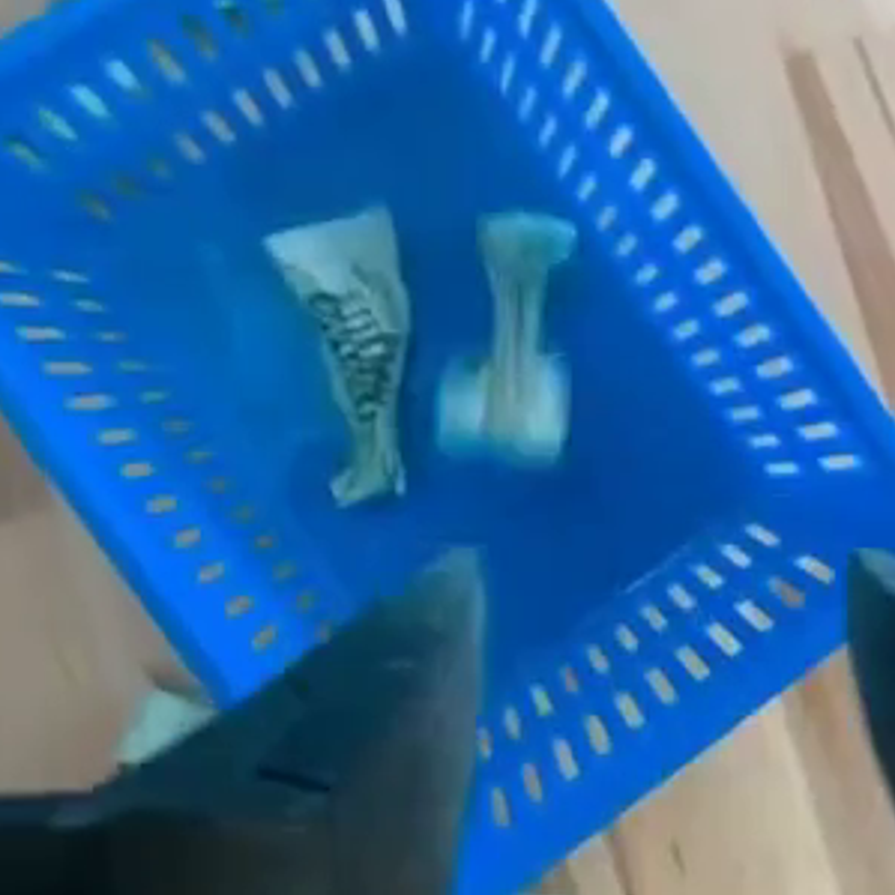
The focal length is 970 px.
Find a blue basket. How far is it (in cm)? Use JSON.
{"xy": [354, 52], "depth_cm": 19.4}
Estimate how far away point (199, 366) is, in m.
0.200
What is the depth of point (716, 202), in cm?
15.7
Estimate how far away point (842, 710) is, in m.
0.218
